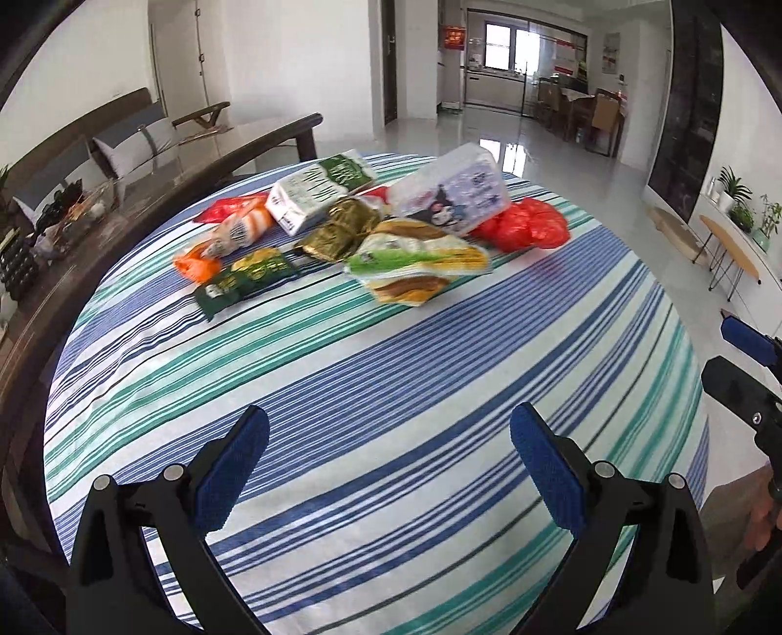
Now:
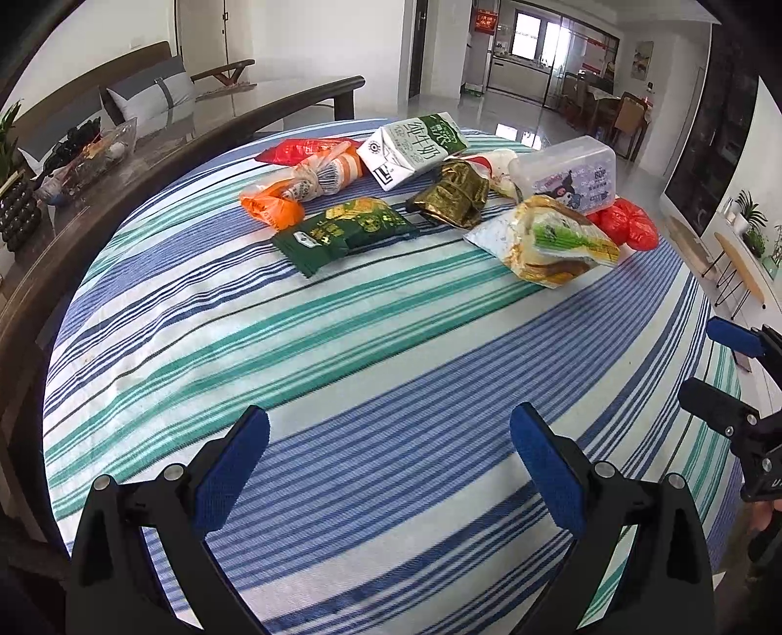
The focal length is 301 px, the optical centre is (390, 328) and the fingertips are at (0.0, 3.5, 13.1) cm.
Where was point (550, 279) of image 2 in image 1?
[404, 298]
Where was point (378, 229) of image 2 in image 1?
[262, 276]
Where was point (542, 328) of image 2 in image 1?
[396, 346]
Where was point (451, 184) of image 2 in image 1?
[334, 223]
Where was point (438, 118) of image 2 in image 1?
[341, 158]
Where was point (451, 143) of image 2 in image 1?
[353, 180]
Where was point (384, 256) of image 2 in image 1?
[270, 297]
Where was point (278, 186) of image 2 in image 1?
[198, 248]
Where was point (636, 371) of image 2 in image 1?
[517, 379]
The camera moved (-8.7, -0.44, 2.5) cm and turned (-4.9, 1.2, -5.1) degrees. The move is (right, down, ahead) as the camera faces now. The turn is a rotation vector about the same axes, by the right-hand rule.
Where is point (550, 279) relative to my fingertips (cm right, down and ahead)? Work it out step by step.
In image 1: (404, 298)
Lens distortion: too large to triangulate
Depth ≈ 15.7 cm
Right of the camera ≈ 9.4 cm
Down from the camera ≈ -2.9 cm
Offset = (right, down, depth) - fingertips = (9.4, -2.9, 15.7) - (0.0, 3.5, 13.1) = (9.4, -6.4, 2.6) cm
Between the fingers? no
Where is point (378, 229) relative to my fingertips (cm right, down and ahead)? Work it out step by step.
In image 1: (262, 276)
Lens distortion: too large to triangulate
Depth ≈ 17.7 cm
Right of the camera ≈ -0.7 cm
Down from the camera ≈ -6.0 cm
Offset = (right, down, depth) - fingertips = (-0.7, -6.0, 17.7) - (0.0, 3.5, 13.1) = (-0.7, -9.5, 4.6) cm
Between the fingers? no
